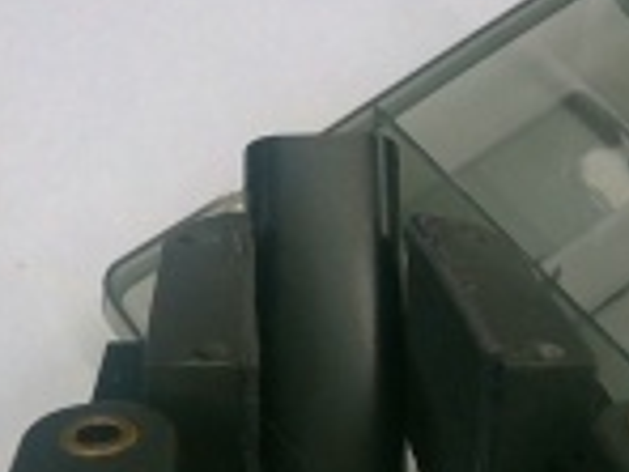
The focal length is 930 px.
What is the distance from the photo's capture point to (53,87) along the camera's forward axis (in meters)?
0.250

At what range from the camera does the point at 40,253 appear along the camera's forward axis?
22.2 centimetres

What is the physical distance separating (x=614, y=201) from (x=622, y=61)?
34mm

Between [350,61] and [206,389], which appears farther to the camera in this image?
[350,61]

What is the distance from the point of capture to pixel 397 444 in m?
0.090

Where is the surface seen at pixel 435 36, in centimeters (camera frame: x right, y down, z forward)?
(3.1, -5.2, 24.9)

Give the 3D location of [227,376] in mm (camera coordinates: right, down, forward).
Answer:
(-7, 11, 74)

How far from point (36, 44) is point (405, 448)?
20.1 cm

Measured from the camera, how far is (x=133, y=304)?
17.1cm

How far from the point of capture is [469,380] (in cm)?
7.6

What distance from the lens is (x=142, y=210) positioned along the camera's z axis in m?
0.226

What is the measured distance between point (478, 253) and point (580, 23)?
0.405 feet

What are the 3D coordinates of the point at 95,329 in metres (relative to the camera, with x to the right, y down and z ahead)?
(-0.051, 0.022, 0.210)

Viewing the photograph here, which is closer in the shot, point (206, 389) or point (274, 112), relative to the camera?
point (206, 389)

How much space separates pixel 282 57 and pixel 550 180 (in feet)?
0.255

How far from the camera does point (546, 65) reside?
198 millimetres

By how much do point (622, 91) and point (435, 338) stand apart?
0.533 ft

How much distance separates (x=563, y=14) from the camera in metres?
0.199

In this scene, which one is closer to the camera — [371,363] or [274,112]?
[371,363]

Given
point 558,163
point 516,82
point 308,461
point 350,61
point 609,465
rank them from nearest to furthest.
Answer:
point 609,465 < point 308,461 < point 516,82 < point 558,163 < point 350,61

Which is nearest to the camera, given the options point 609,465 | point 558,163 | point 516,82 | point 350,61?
point 609,465

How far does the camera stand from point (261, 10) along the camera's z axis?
0.259 meters

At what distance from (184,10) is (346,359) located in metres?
0.189
